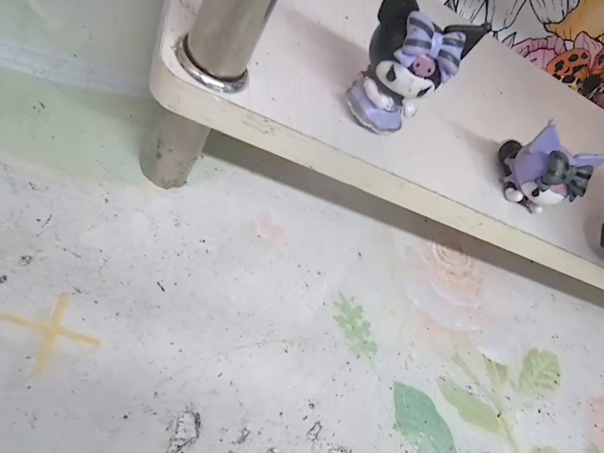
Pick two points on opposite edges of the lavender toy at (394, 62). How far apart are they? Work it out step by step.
True size ≈ 5.4 cm
Opposite edges: (355, 118), (427, 17)
Apparent size = √((427 − 355)² + (118 − 17)²) = 124 px
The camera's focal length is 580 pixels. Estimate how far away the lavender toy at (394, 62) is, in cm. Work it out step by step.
Distance from the camera = focal length × true size ÷ apparent size = 580 × 5.4 ÷ 124 = 25.3 cm
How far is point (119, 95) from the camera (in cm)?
29.2
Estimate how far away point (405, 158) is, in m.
0.288
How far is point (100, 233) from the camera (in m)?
0.247
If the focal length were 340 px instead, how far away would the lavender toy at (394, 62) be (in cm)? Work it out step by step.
Distance from the camera = focal length × true size ÷ apparent size = 340 × 5.4 ÷ 124 = 14.8 cm
